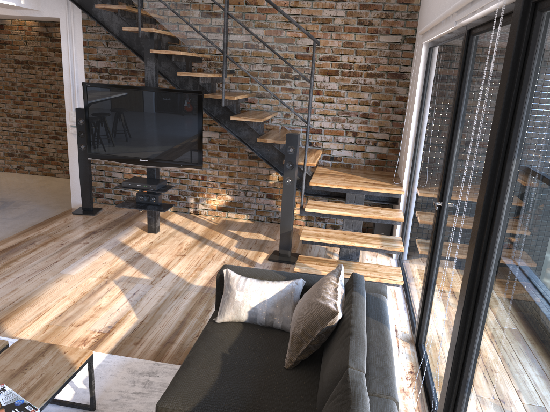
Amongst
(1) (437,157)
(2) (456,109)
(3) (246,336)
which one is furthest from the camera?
(1) (437,157)

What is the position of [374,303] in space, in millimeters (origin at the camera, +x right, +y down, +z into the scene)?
(528, 481, 2526)

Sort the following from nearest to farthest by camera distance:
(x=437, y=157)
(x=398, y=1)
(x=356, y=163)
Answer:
(x=437, y=157), (x=398, y=1), (x=356, y=163)

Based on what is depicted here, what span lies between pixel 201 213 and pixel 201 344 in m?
3.42

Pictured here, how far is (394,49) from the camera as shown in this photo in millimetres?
4898

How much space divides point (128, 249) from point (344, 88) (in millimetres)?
2778

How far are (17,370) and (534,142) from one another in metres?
2.33

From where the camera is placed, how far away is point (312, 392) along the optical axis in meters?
2.14

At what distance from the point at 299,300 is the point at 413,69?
3.13 meters

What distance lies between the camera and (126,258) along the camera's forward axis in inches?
172

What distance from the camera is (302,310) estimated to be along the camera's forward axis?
236 cm

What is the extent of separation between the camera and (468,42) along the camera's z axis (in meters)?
2.67

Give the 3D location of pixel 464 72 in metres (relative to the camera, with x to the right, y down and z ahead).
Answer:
(1.07, -0.80, 2.70)

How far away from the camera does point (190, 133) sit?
4.53m

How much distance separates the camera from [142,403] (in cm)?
252

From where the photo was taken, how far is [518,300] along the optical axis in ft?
5.20

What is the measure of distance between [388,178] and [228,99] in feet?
5.91

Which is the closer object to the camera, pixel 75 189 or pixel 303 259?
pixel 303 259

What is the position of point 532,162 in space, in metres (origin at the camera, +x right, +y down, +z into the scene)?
(0.86, -0.17, 1.59)

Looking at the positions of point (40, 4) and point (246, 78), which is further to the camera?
point (40, 4)

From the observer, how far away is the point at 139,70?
5410mm

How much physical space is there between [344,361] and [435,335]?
3.82ft

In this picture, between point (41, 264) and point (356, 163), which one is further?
point (356, 163)
